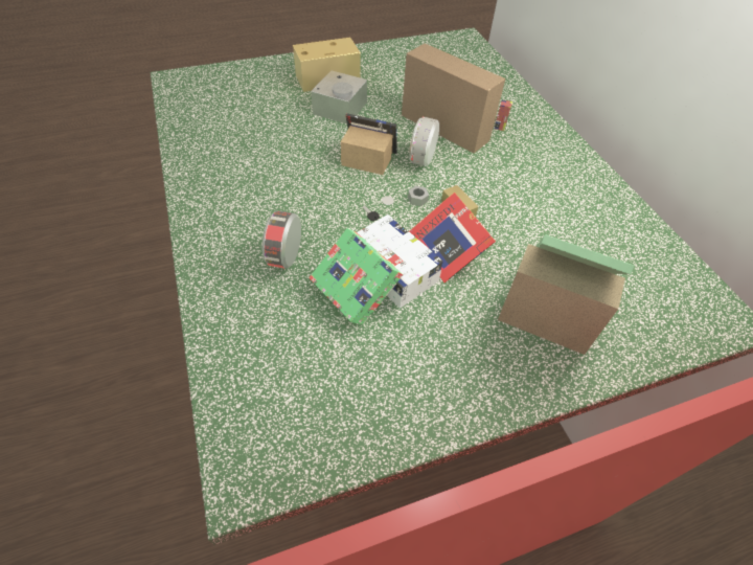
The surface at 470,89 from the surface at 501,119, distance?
14.4 centimetres
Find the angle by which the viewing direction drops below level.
52°
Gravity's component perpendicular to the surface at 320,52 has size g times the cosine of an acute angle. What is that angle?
2°
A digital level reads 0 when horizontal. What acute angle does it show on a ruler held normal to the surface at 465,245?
53°
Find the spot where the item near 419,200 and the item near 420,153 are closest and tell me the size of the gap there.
5.5 centimetres
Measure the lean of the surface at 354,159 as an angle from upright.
0°
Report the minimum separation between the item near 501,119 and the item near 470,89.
4.1 centimetres
